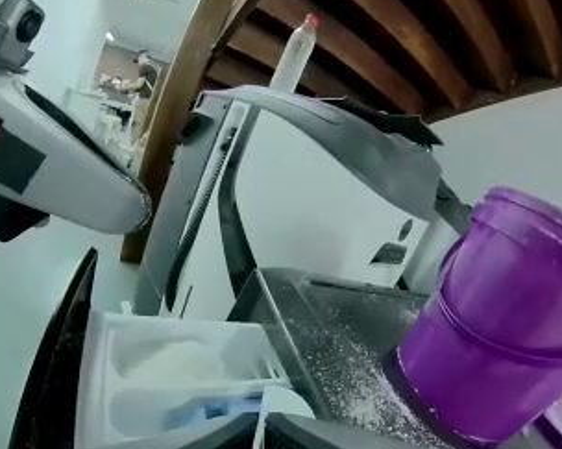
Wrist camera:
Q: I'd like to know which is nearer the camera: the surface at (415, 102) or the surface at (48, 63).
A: surface at (415, 102)
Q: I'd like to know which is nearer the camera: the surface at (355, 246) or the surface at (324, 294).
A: surface at (324, 294)
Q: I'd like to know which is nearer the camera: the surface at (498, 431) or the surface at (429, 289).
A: surface at (498, 431)
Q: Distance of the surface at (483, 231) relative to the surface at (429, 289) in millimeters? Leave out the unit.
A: 937
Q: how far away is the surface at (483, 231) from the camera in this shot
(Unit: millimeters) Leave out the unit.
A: 186
